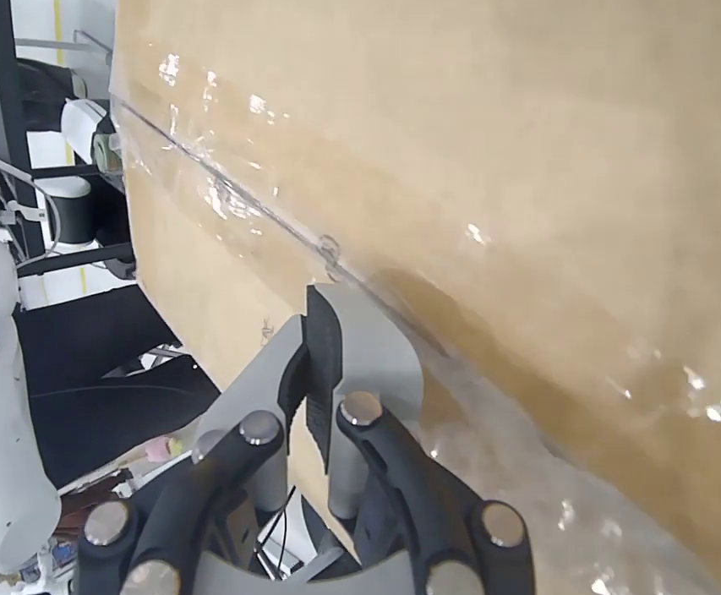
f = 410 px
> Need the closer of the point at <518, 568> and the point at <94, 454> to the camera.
The point at <518, 568>.
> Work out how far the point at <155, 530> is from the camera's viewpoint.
6.0 cm.
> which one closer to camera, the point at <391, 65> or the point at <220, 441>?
The point at <220, 441>.
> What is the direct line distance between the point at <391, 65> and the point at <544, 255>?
5.9 cm.
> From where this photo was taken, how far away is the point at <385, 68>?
10.1 cm.
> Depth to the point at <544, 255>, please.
8.9 cm.
